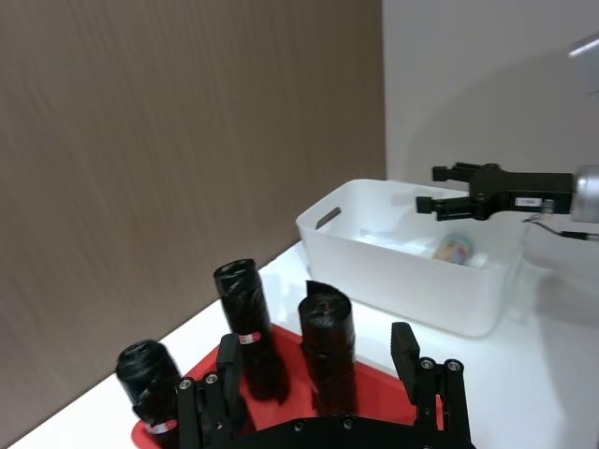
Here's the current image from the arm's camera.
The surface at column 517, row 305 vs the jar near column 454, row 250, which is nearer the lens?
surface at column 517, row 305
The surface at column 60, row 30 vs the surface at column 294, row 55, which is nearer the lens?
surface at column 60, row 30
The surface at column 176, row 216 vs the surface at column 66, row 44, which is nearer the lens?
surface at column 66, row 44
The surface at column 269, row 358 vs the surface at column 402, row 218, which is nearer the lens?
surface at column 269, row 358
